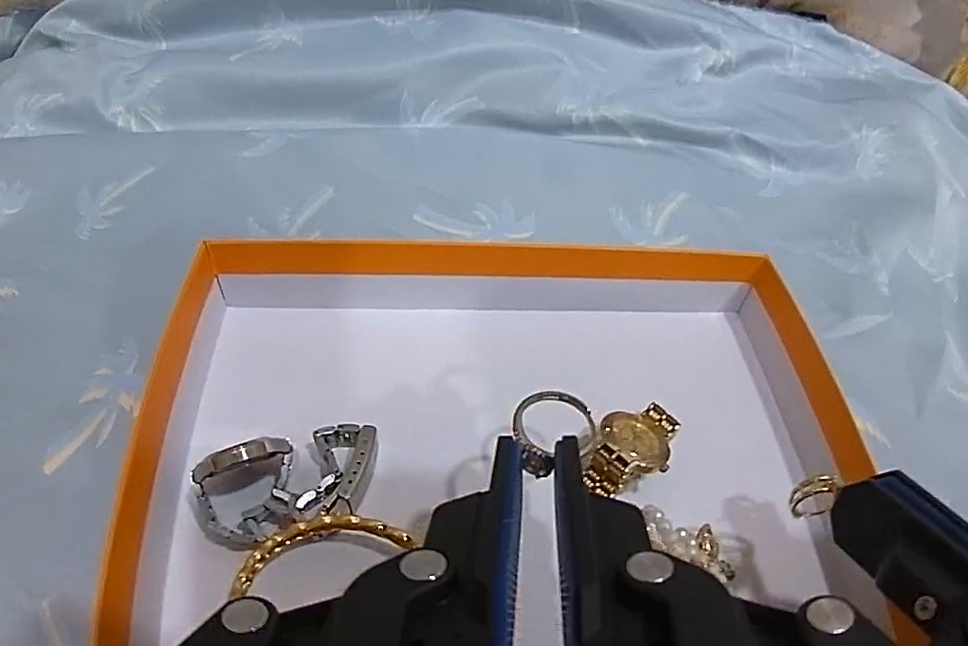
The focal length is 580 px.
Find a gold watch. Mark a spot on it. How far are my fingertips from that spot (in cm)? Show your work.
Where the fingertips would meet: pixel (535, 453), depth ≈ 13.1 cm
Gold watch: pixel (630, 448), depth ≈ 16.4 cm
Ahead = object depth − fingertip depth = 16.4 − 13.1 = 3.3 cm
Right of the fingertips ≈ 2.7 cm
Down from the fingertips ≈ 0.8 cm
Straight-line distance = √(ahead² + right² + down²) = √(3.3² + 2.7² + 0.8²) = 4.3 cm
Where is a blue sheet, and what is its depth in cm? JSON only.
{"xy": [677, 114], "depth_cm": 30.3}
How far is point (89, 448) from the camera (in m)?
0.145
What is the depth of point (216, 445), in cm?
15.7
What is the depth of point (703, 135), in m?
0.302
